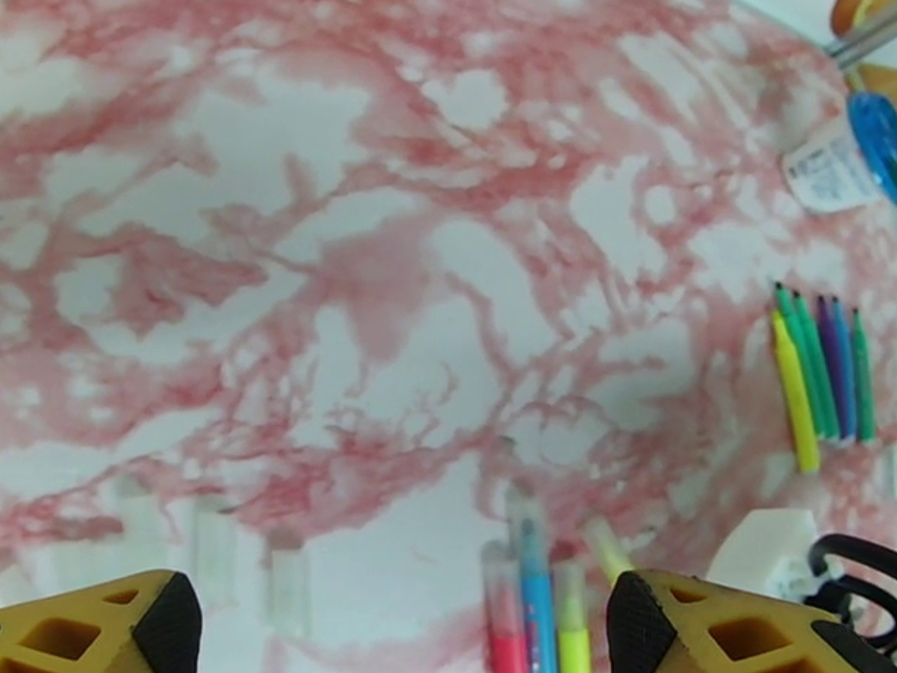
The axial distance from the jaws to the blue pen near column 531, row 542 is 120 mm.
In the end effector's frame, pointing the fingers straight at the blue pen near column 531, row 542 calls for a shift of 56 mm to the right and 124 mm down.
